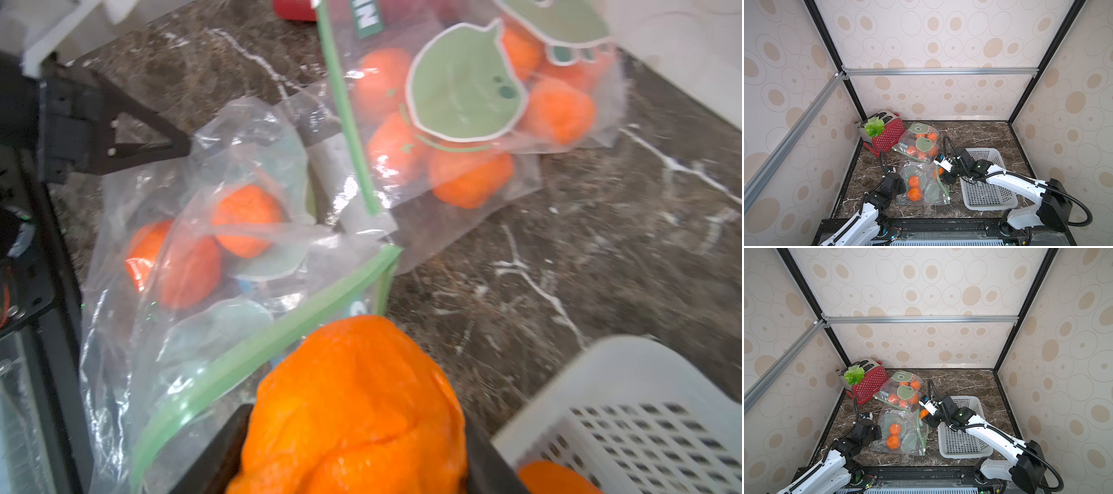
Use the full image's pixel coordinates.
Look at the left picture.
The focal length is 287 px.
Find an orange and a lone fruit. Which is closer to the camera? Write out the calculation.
Orange: pixel (352, 408), depth ≈ 6.9 cm
Lone fruit: pixel (562, 485), depth ≈ 19.4 cm
Compare the depths: 6.9 < 19.4
Closer to the camera: orange
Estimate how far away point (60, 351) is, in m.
0.284
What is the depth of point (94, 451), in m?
0.254
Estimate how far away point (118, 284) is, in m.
0.294
